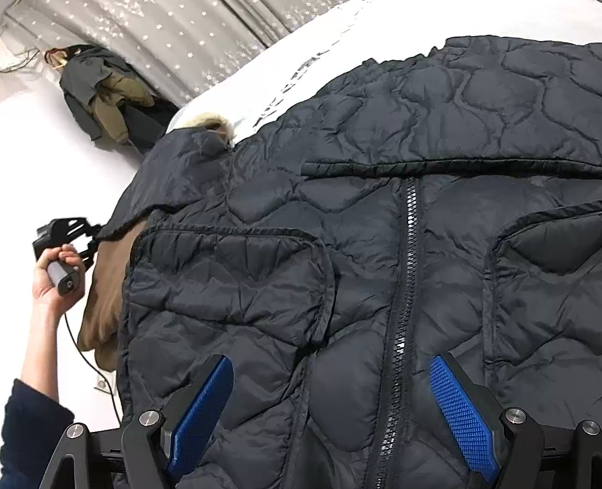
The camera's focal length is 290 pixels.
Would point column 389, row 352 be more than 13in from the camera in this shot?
No
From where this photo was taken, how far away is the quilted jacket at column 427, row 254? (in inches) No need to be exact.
About 7in
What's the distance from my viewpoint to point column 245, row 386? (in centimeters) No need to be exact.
About 18cm
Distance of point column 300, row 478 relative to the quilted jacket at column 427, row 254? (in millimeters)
About 155mm
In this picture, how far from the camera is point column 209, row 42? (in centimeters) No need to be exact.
About 172cm
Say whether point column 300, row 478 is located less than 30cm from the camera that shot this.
Yes
